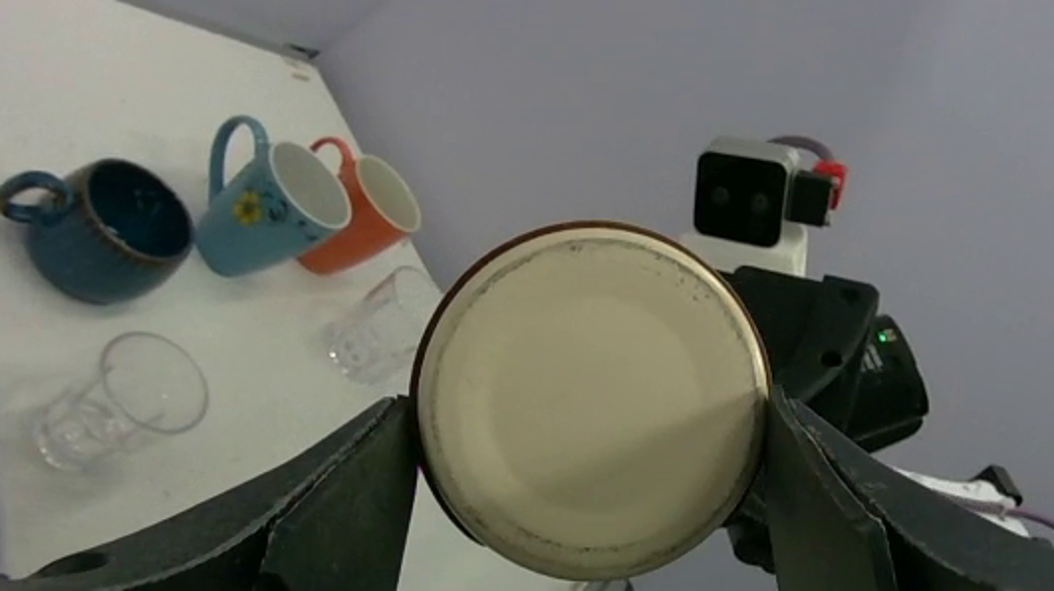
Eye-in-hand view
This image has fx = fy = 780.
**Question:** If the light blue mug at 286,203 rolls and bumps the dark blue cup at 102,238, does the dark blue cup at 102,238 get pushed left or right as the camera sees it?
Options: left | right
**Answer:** left

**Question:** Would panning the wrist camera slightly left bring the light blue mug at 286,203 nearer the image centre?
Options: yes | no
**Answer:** yes

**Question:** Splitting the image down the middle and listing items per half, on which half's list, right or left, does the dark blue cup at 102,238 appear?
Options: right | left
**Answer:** left

